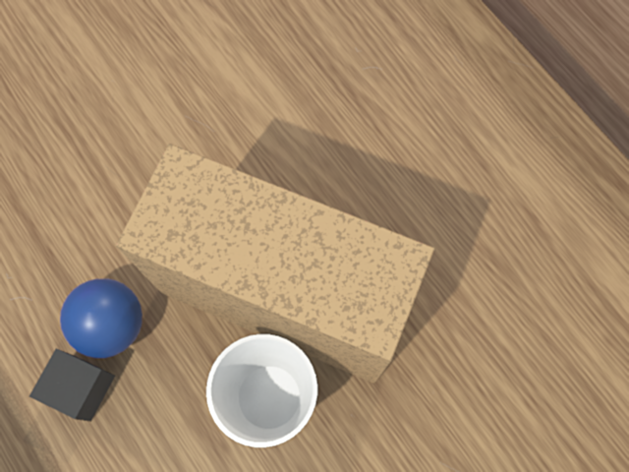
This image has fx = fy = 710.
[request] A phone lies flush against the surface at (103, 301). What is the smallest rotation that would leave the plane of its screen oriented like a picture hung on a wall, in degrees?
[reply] 67
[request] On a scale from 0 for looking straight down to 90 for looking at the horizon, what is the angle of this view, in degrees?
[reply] 17
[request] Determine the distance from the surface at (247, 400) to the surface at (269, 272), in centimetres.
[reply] 17.2
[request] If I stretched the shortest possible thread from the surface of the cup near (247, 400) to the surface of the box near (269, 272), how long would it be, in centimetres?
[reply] 0.5
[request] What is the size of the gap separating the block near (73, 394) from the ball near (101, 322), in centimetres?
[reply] 0.5
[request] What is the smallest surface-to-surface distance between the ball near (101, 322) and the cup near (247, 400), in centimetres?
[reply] 8.5
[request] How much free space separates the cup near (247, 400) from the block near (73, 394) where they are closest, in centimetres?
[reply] 9.9
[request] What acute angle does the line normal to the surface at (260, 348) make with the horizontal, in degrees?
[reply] 9
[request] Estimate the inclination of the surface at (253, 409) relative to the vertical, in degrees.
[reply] 90
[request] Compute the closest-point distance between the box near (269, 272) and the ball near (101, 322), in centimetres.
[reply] 1.8
